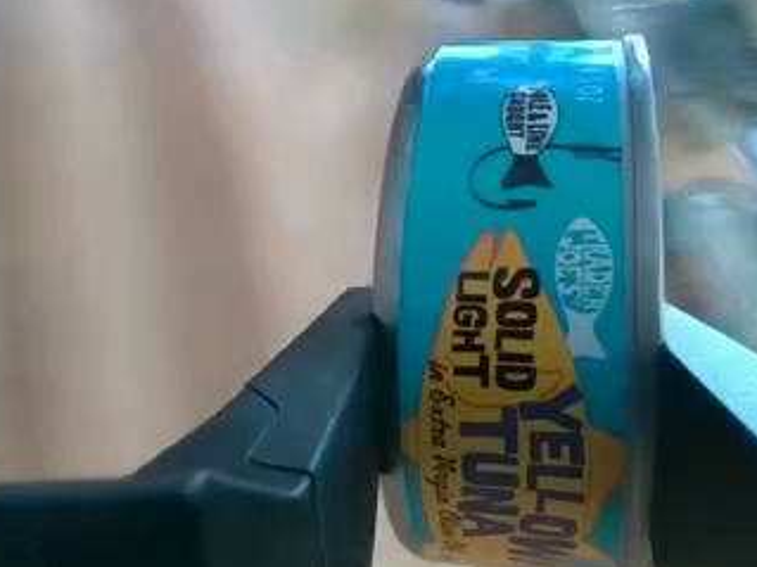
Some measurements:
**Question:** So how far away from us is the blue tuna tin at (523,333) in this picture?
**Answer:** It's about 87 mm away.

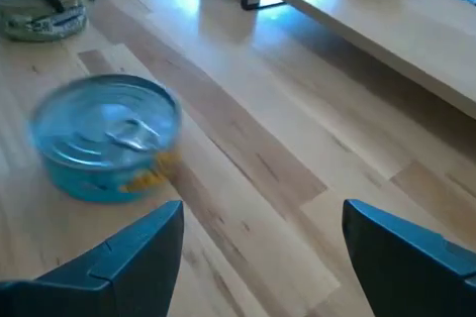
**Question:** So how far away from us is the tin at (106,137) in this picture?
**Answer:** It's about 182 mm away.

